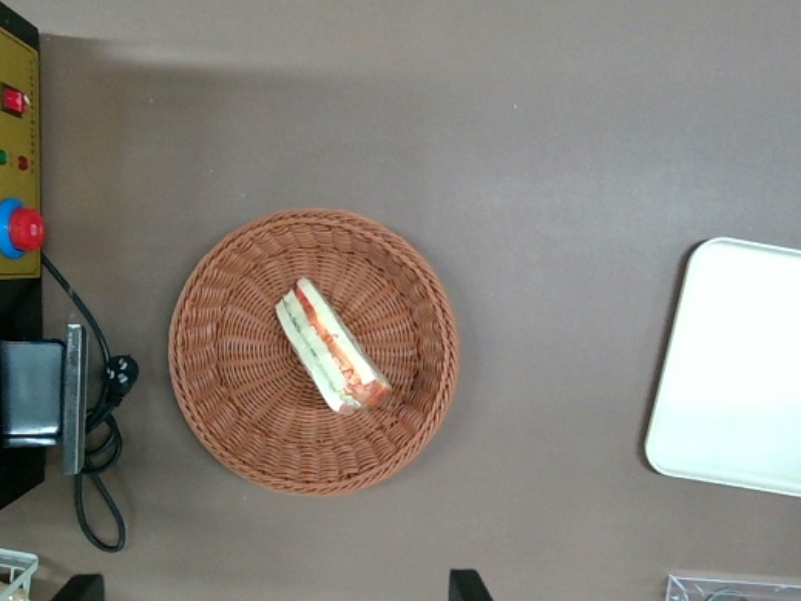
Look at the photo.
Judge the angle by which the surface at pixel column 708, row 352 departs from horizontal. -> ~0 deg.
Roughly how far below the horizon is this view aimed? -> ~86 deg.
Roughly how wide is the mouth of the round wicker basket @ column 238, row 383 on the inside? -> ~273 millimeters.
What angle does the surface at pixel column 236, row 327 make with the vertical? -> ~87 deg.
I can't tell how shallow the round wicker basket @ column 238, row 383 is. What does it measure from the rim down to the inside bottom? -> ~42 millimeters.
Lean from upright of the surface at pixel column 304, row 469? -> ~41 deg.
